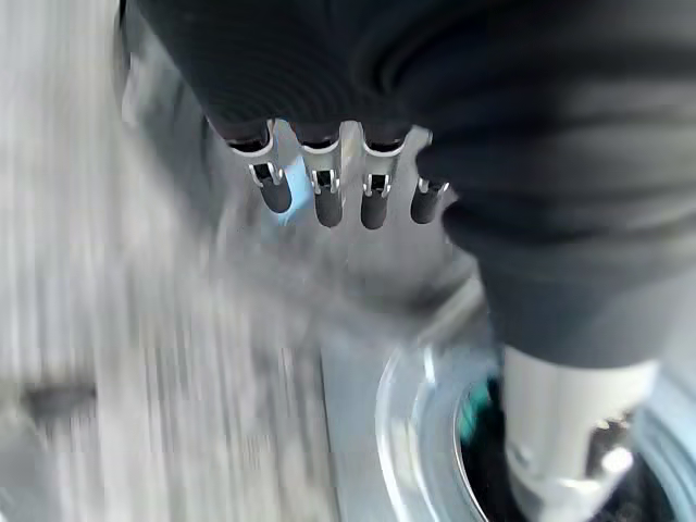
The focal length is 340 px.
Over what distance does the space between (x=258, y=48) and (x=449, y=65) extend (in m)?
0.038

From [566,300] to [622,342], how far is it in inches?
0.59

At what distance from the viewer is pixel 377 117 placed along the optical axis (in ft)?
0.261

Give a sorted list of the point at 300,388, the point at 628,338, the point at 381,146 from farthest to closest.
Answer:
1. the point at 300,388
2. the point at 381,146
3. the point at 628,338

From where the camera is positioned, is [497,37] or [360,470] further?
[360,470]

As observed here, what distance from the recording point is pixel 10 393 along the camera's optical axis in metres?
0.418

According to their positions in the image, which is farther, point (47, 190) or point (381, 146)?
point (47, 190)

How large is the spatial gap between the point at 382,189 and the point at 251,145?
80 millimetres

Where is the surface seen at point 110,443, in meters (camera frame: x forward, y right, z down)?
(0.475, -0.340, 0.225)

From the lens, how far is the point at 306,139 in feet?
0.429

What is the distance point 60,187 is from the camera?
18.75 inches

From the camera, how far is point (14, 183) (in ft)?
1.462

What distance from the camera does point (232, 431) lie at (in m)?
0.582

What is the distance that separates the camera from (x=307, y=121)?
87 mm

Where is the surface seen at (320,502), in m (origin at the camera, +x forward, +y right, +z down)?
(0.667, -0.068, 0.433)

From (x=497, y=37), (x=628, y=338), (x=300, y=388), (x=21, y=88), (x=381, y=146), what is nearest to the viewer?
(x=497, y=37)

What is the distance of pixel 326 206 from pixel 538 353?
14.2 centimetres

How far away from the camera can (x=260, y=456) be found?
1.991ft

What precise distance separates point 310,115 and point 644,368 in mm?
96

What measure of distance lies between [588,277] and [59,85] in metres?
0.685

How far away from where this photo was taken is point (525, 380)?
0.091m

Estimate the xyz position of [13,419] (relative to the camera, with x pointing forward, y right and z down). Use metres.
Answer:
(0.417, -0.422, 0.170)
